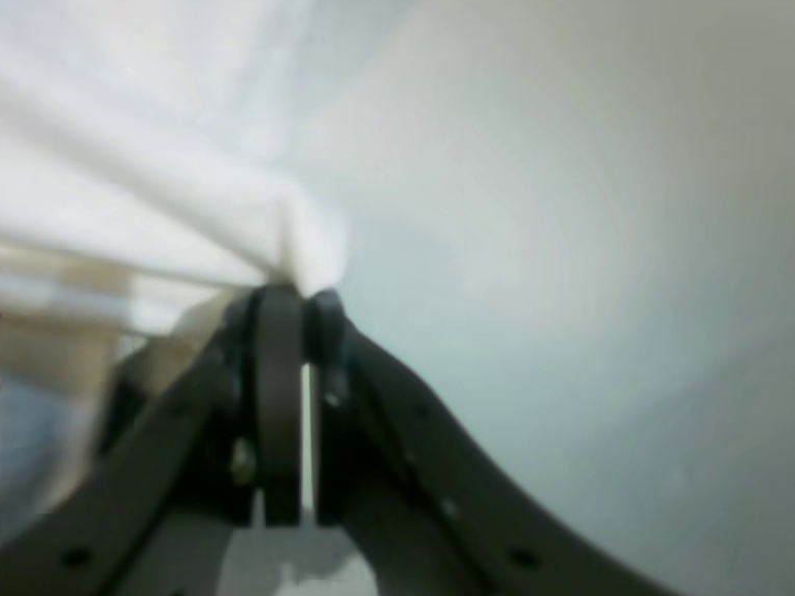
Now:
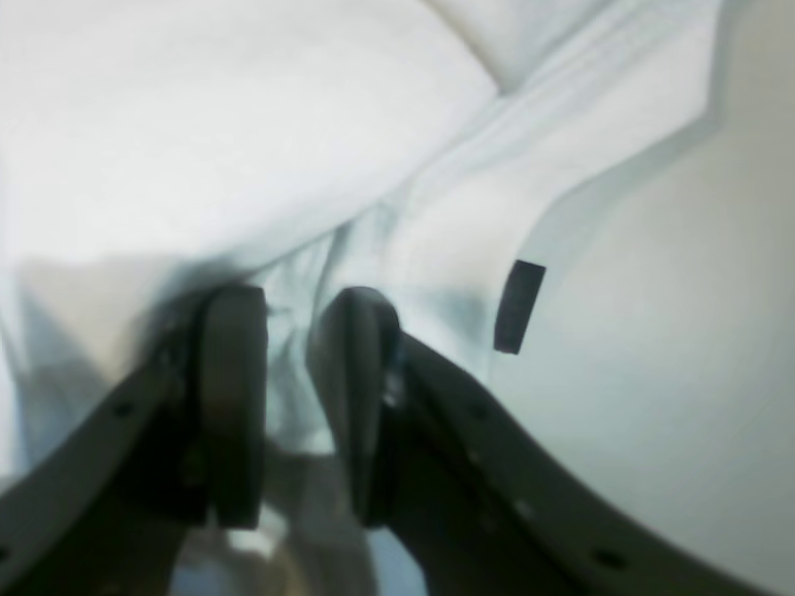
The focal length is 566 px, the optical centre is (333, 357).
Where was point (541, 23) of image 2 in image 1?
out of view
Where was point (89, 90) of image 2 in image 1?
out of view
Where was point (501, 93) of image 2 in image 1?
out of view
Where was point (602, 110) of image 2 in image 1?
out of view
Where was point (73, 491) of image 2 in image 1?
on the gripper
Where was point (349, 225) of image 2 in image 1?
out of view
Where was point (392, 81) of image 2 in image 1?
out of view
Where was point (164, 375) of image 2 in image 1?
on the gripper
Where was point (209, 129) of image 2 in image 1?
out of view
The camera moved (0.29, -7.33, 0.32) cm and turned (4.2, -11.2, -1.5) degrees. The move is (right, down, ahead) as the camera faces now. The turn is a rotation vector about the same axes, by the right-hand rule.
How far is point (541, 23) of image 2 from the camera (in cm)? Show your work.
In image 1: out of view, so can't triangulate
Depth ≈ 11.5 cm
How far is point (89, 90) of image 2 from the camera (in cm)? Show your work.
In image 1: out of view, so can't triangulate
Depth ≈ 10.8 cm
